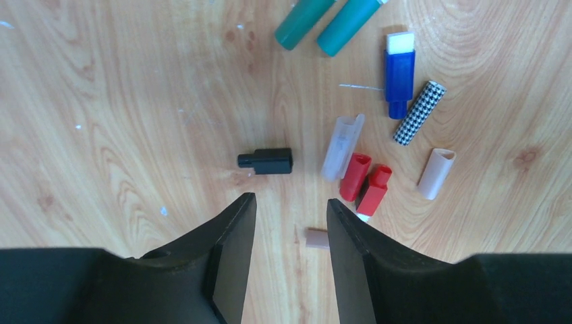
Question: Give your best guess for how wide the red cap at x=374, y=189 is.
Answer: about 1.3 centimeters

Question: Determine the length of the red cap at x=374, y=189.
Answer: about 3.4 centimeters

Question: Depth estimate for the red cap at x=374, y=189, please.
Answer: about 17.5 centimeters

